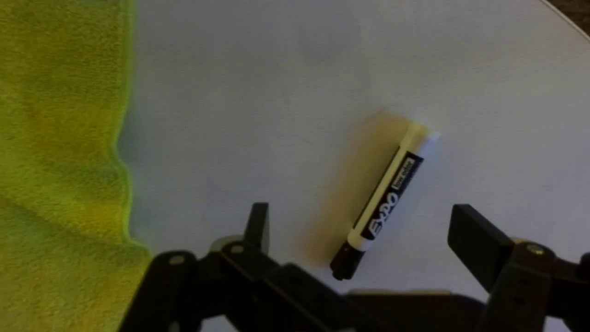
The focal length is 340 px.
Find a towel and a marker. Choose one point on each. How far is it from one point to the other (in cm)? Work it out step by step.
Towel: pixel (74, 262), depth ≈ 25.0 cm
Marker: pixel (418, 141), depth ≈ 21.5 cm
Gap across the image ≈ 25.6 cm
Depth gap = 25.0 - 21.5 = 3.5 cm
Straight-line distance = sqrt(gap across the image^2 + depth gap^2) = sqrt(25.6^2 + 3.5^2) = 25.8 cm
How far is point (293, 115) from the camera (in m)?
0.224
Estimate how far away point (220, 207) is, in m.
0.243
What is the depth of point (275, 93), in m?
0.220
